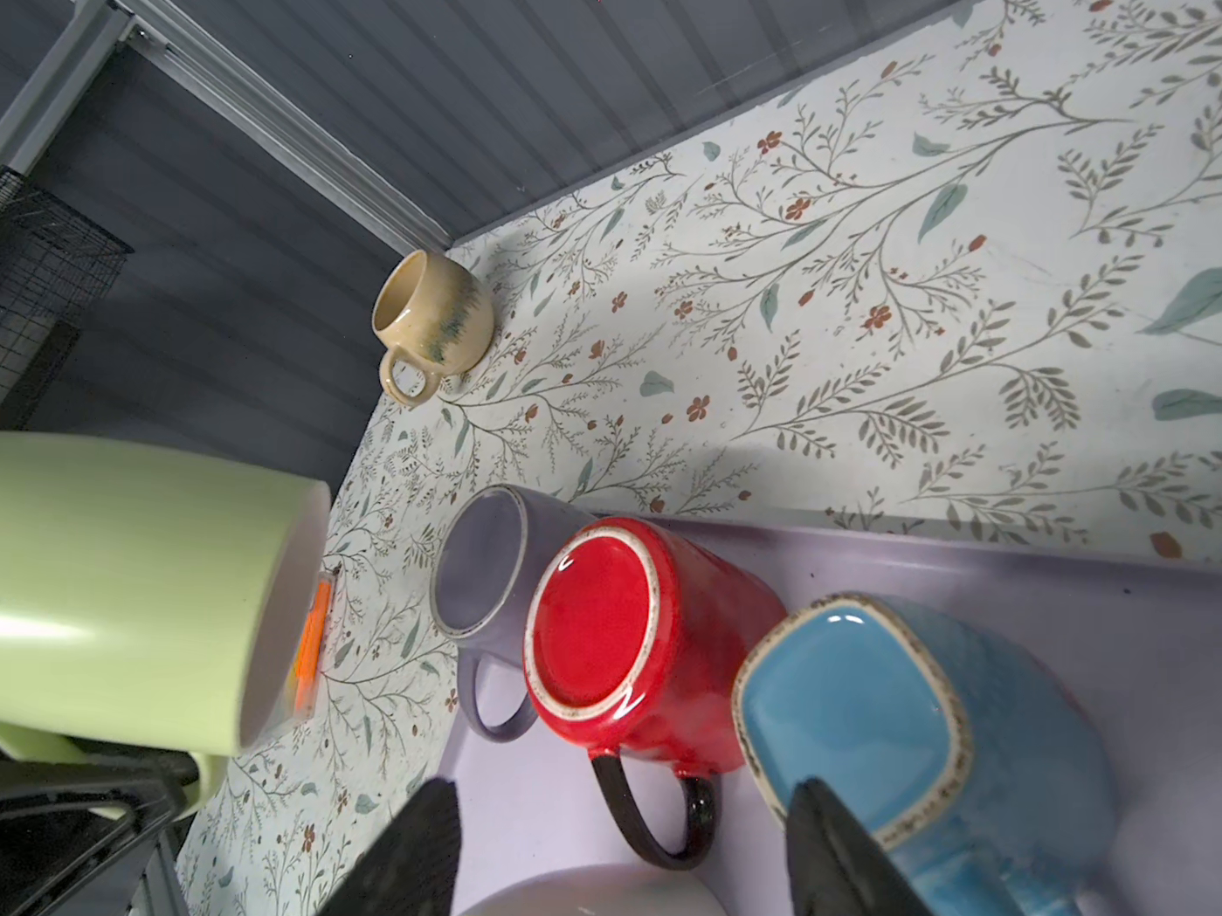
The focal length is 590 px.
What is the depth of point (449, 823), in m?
0.09
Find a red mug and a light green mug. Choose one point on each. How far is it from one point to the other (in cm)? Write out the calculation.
Red mug: pixel (633, 634), depth ≈ 20.6 cm
Light green mug: pixel (52, 588), depth ≈ 14.7 cm
Gap in the image plane ≈ 14.8 cm
Depth gap = 20.6 - 14.7 = 5.9 cm
Distance = √(gap in the image plane² + depth gap²) = √(14.8² + 5.9²) = 15.9 cm
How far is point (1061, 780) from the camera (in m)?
0.14
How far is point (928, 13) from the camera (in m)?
0.38
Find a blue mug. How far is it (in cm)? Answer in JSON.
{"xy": [904, 717], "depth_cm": 12.4}
